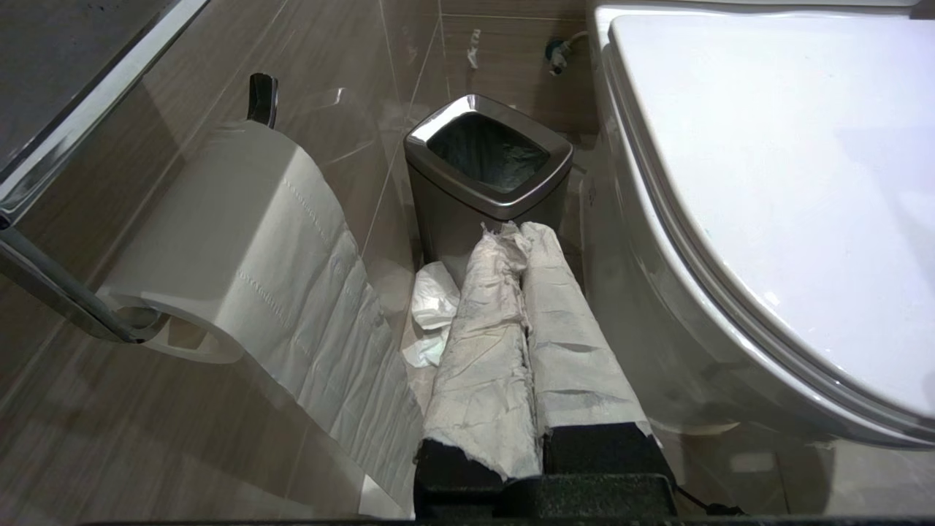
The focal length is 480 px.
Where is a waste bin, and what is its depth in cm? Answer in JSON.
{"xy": [488, 161], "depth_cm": 79.5}
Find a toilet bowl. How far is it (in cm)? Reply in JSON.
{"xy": [757, 192], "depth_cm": 41.1}
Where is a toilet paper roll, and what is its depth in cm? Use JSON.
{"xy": [242, 261], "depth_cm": 20.1}
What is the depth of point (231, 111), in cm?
31.6
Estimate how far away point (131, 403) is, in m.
0.263
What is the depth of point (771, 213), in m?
0.397
